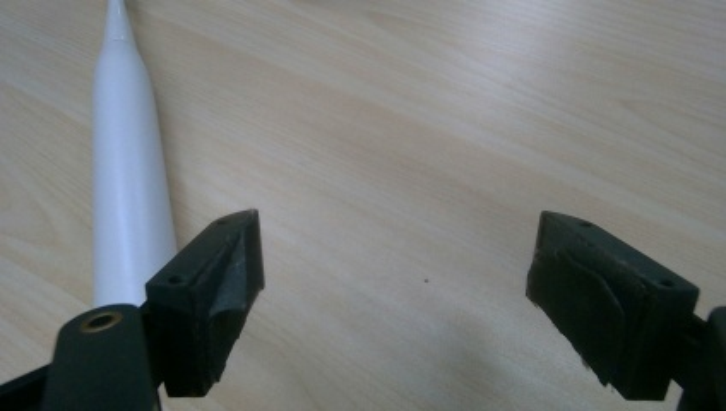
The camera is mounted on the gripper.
(1) I'd like the distance from the camera to pixel <483, 64>.
Solution: 21.5 cm
(2) Tell me the distance from the viewpoint to the toothbrush @ <129, 190>.
Solution: 14.6 cm
(3) am i right that pixel <115, 245> is further from camera than pixel <692, 98>
Solution: no
(4) Say how far pixel <685, 120> is from the toothbrush @ <129, 190>.
Solution: 27.5 cm
